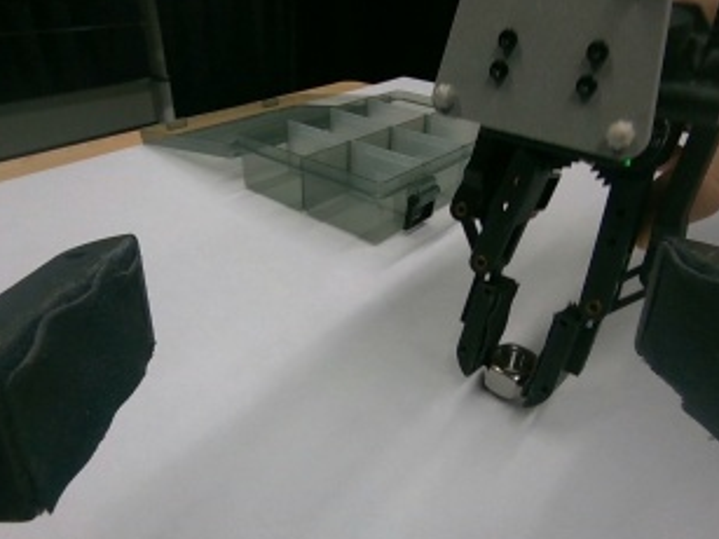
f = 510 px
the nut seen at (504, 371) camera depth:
20.4 centimeters
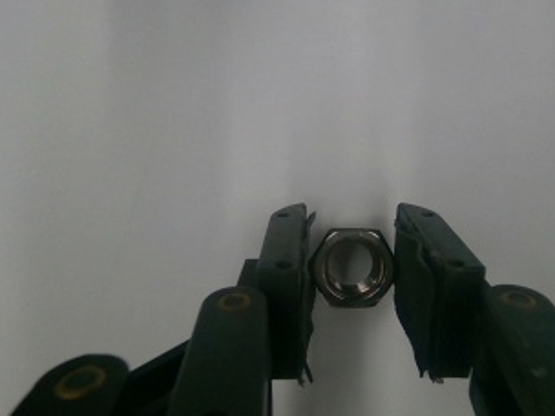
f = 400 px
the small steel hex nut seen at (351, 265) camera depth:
10.4 centimeters
